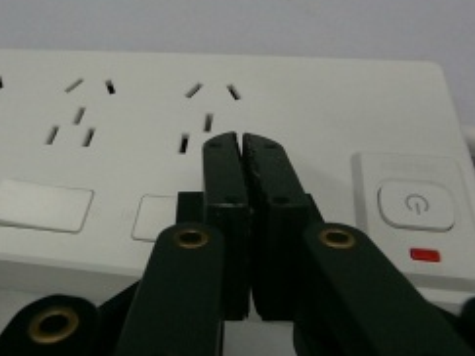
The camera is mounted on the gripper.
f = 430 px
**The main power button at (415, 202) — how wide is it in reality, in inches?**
About 0.7 inches, judging by the image.

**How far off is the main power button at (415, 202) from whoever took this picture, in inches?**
About 4.3 inches.

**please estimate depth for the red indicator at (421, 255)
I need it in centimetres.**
10.0 centimetres.

